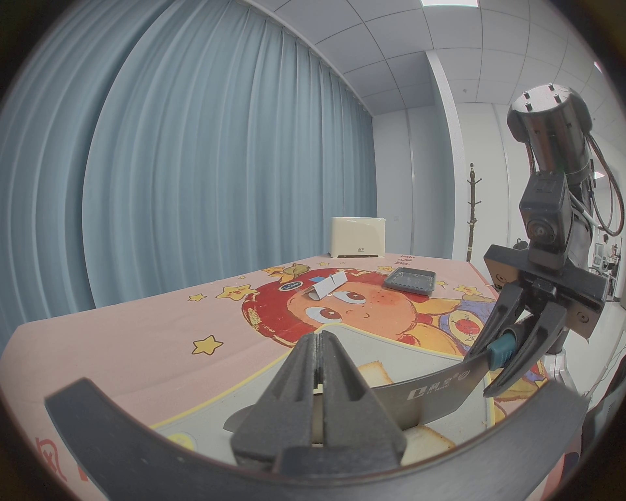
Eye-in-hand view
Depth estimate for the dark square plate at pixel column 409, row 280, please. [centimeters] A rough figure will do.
35 cm
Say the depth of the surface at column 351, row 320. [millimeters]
231 mm
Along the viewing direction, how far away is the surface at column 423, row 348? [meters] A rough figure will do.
0.16 m
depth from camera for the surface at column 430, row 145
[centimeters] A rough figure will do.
218 cm
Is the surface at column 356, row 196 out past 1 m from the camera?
Yes
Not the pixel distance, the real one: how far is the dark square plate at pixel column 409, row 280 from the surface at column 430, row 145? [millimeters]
3072 mm
